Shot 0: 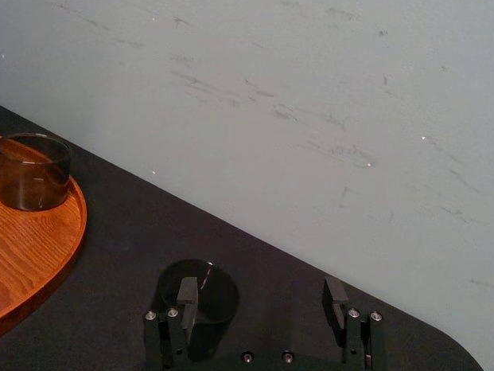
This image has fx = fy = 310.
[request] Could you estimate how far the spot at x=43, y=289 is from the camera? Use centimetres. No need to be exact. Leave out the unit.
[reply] 25
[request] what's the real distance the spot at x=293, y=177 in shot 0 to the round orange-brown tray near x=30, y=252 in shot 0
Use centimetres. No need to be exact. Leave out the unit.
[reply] 30
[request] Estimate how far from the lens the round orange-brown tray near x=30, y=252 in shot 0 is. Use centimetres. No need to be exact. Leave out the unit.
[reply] 28
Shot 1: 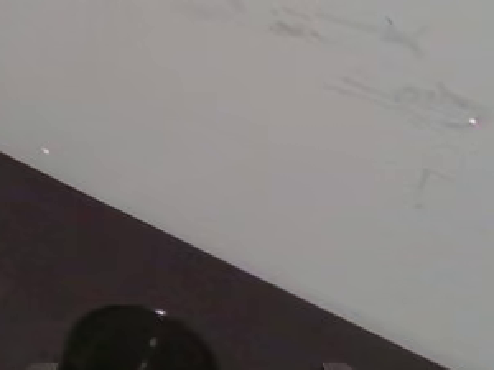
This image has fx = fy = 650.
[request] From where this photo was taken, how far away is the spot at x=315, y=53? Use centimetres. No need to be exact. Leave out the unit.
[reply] 42
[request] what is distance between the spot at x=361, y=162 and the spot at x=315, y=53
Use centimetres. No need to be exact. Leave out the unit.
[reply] 8
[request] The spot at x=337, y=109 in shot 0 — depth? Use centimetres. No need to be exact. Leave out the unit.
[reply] 37
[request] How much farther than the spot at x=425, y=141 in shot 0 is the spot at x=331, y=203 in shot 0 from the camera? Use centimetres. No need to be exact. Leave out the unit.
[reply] 5
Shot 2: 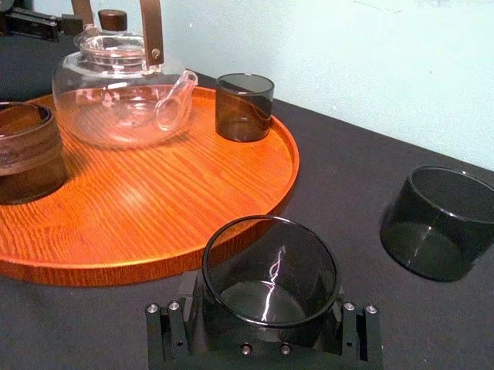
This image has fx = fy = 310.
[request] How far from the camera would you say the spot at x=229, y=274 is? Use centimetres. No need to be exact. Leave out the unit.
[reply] 19
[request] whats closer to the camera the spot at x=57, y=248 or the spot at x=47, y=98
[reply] spot at x=57, y=248
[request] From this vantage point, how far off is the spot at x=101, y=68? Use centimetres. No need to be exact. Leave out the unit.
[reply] 28
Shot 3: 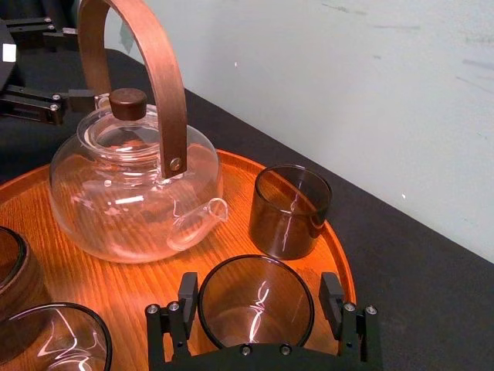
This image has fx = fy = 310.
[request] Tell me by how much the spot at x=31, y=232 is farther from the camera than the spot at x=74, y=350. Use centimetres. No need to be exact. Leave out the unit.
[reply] 8
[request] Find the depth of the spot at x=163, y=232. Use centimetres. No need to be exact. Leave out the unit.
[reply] 23
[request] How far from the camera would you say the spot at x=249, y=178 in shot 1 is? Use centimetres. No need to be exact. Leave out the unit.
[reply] 45
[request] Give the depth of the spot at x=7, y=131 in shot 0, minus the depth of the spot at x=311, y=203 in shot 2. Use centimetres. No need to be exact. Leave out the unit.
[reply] 17
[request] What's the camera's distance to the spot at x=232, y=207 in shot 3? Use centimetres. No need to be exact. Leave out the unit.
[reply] 32
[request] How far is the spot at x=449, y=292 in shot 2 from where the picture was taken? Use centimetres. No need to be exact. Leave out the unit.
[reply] 21
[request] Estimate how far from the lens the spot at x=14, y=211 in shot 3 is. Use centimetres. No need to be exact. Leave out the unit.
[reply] 29
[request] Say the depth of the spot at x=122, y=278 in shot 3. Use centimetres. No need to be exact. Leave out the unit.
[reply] 24
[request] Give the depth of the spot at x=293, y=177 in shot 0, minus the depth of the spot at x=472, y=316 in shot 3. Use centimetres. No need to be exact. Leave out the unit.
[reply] 16
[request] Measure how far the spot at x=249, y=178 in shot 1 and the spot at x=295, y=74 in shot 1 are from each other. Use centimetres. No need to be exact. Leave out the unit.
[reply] 8
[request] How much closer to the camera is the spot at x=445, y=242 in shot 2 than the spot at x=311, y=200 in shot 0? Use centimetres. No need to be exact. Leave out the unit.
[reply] 21
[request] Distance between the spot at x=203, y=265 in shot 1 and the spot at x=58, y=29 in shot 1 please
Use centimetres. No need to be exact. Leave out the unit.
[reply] 20
